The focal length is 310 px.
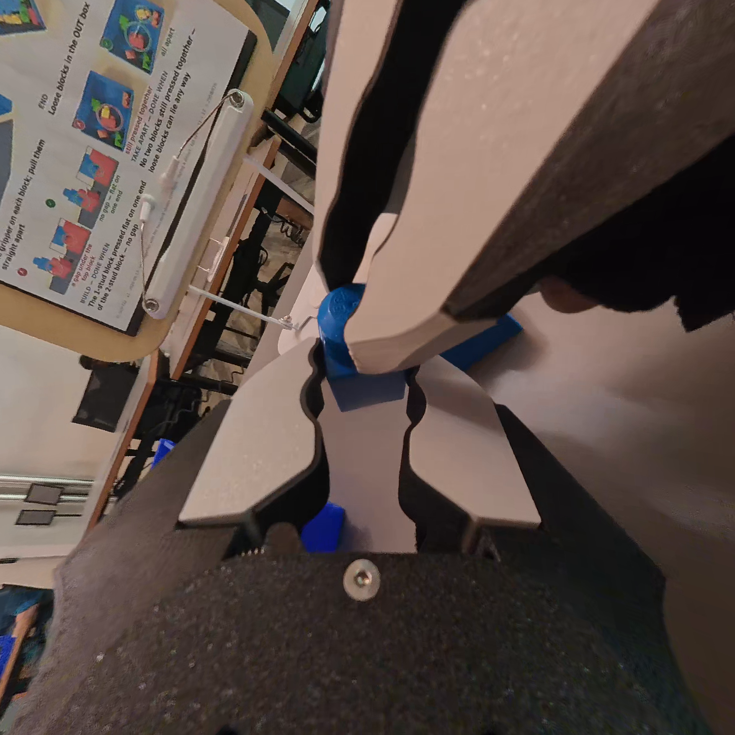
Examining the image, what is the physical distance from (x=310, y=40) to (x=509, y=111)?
194.4cm

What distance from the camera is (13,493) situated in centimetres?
376.0

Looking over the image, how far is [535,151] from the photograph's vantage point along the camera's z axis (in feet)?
0.118

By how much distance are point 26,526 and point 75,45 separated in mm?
5671

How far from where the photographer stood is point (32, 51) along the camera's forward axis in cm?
23.4

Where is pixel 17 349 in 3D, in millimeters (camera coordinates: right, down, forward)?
(-3864, -196, 3404)

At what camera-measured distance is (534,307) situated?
7.29 inches

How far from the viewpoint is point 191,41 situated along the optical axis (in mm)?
250

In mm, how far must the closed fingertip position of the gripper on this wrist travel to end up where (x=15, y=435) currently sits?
5451

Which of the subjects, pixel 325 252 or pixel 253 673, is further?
pixel 325 252

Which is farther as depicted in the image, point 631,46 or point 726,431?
point 726,431

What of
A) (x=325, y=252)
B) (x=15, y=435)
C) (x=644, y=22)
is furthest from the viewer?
(x=15, y=435)

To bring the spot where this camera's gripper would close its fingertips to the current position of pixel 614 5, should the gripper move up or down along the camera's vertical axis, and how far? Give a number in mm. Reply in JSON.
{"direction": "up", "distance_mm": 24}

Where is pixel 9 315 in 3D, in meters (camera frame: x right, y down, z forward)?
(-0.316, -0.046, 0.272)

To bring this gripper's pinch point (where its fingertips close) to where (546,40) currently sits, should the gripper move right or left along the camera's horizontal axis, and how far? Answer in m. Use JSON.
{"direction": "right", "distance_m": 0.021}

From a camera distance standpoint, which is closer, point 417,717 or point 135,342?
point 417,717

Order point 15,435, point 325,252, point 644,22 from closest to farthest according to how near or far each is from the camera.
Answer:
1. point 644,22
2. point 325,252
3. point 15,435

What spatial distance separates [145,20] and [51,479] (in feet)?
18.130

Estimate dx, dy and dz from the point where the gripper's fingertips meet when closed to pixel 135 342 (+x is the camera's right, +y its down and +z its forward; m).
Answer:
(-0.226, -0.015, 0.158)

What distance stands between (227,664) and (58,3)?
16.58 inches

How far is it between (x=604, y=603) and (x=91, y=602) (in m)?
0.083

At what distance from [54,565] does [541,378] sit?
5.828 metres

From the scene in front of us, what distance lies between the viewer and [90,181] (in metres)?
0.261

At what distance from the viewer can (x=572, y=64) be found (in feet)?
0.104

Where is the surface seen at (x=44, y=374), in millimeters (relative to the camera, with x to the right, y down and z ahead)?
(-3734, 77, 3566)

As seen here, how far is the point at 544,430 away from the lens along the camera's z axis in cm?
16.0

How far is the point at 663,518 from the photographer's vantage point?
119 millimetres
